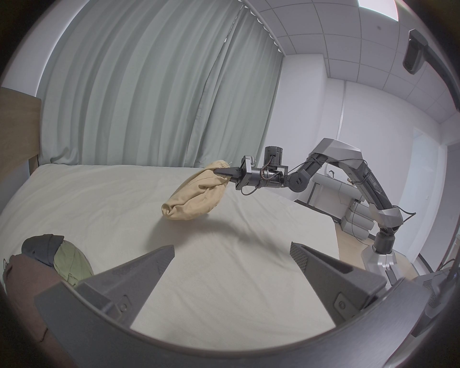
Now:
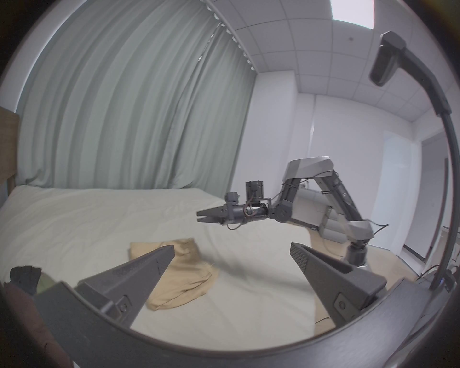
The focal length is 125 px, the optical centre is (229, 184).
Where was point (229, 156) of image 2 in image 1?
[255, 139]
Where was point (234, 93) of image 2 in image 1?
[261, 75]
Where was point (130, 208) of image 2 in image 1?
[160, 182]
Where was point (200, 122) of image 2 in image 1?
[228, 103]
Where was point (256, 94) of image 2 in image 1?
[284, 77]
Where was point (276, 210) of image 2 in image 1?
moved
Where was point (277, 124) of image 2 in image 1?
[306, 109]
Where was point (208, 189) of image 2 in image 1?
hidden
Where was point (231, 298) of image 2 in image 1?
[264, 271]
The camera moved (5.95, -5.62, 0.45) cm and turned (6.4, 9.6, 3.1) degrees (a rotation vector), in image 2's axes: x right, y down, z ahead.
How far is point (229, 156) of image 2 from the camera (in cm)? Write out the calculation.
Same point in image 1: (255, 139)
Lens distortion: small
Without the rotation = (255, 139) rotated by (-6.4, -9.6, -3.1) degrees = (231, 154)
Shift in x = 231 − 229 = 2 px, too small to triangulate
Depth ≈ 208.7 cm
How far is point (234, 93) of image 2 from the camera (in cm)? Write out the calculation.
Same point in image 1: (261, 75)
Lens distortion: too large to triangulate
Depth ≈ 173.0 cm
